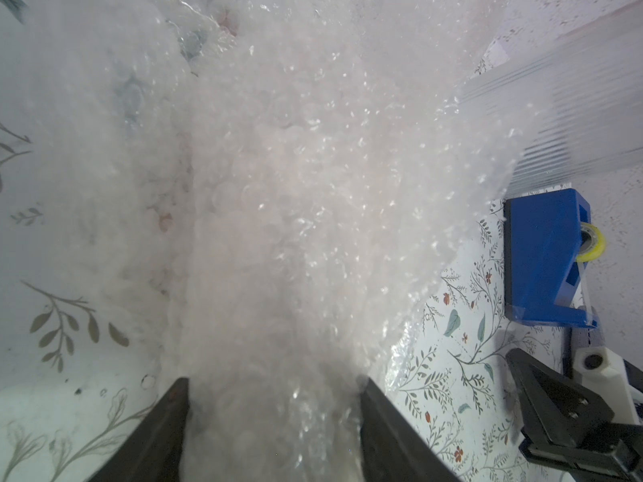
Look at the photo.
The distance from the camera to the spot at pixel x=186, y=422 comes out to 7 cm.
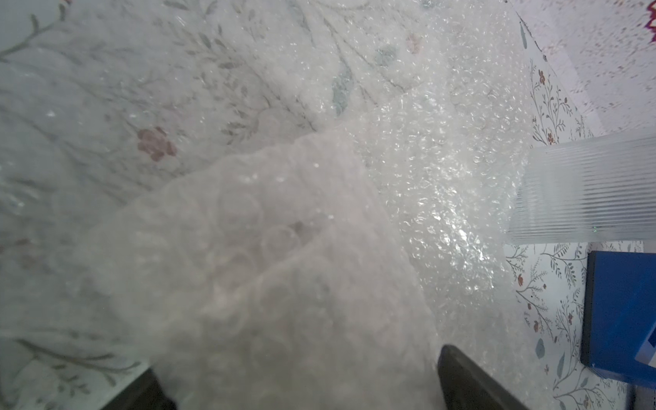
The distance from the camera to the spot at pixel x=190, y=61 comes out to 12 cm.
